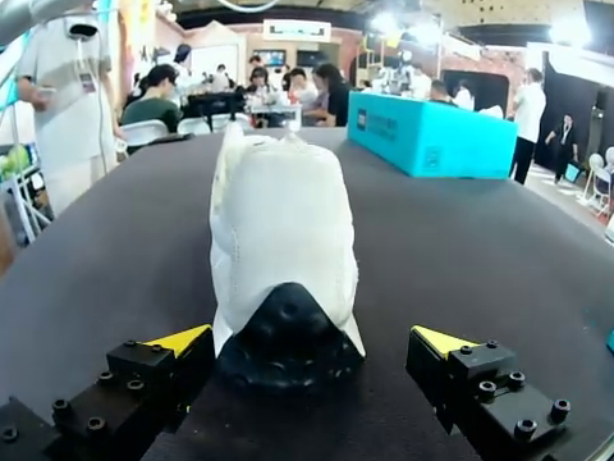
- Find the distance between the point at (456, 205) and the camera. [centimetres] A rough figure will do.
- Approximately 36 cm.
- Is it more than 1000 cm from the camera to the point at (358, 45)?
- No.
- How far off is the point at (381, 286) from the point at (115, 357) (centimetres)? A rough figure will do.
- Approximately 19 cm.
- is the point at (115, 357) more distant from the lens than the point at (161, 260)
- No.
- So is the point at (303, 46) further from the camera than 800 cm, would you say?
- No.
